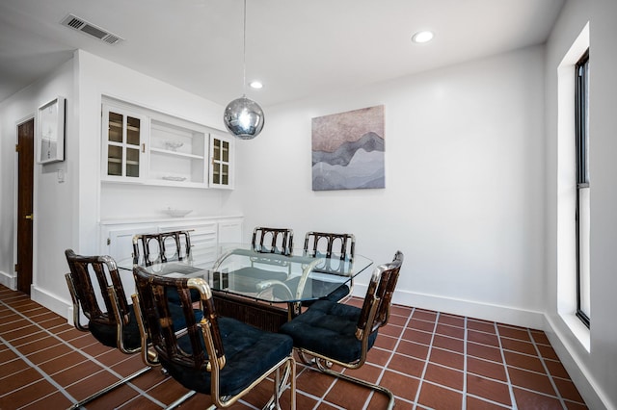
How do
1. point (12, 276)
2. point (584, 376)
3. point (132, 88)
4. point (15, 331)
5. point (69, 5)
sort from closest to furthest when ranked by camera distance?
point (584, 376)
point (69, 5)
point (15, 331)
point (132, 88)
point (12, 276)

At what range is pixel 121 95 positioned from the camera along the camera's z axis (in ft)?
10.1

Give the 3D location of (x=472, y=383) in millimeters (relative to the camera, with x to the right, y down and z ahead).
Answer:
(1058, 1151, 1837)

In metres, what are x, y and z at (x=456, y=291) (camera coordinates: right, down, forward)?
(1.55, 0.91, 3.00)

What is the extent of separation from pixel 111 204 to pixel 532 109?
4551 millimetres

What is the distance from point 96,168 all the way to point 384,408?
322cm

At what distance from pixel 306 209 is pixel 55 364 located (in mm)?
2814

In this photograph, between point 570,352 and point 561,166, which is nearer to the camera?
point 570,352

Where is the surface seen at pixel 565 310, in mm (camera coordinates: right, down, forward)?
(1960, 805, 2178)

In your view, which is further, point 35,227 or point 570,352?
point 35,227

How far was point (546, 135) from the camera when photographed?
8.43 feet

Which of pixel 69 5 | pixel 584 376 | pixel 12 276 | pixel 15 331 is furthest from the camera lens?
pixel 12 276

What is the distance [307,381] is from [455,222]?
84.9 inches

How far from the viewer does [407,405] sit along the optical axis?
1.64 metres

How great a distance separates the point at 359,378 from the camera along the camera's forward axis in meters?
1.88

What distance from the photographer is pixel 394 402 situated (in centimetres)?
165

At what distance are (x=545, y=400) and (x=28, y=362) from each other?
3428 millimetres

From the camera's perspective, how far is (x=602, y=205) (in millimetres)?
1522

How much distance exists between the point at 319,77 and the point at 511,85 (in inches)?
76.4

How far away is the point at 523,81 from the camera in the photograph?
2.69m

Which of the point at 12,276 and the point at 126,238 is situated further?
the point at 12,276

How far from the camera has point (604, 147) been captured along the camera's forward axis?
1495mm

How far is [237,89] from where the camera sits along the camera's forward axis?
370 cm
